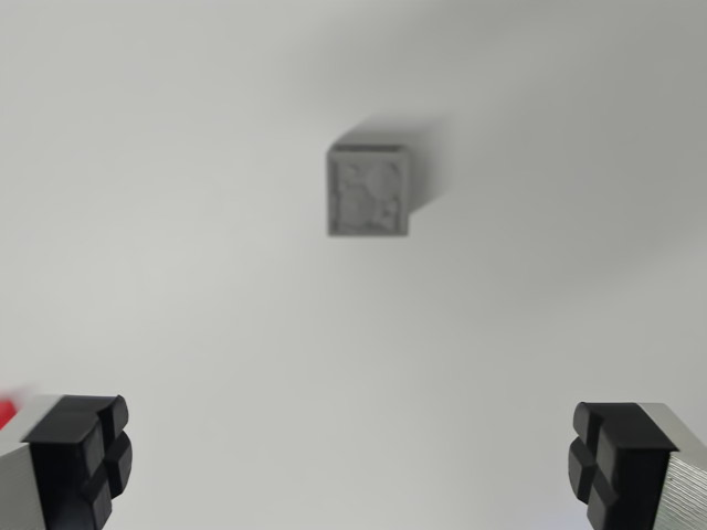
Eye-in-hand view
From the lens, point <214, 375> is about 44.9 centimeters away.
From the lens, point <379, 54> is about 37.7 centimeters away.
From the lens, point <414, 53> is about 37.7 centimeters away.
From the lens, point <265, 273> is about 42.3 centimeters away.
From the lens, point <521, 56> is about 37.7 centimeters away.
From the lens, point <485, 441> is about 46.4 centimeters away.
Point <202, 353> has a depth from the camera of 44.3 centimeters.
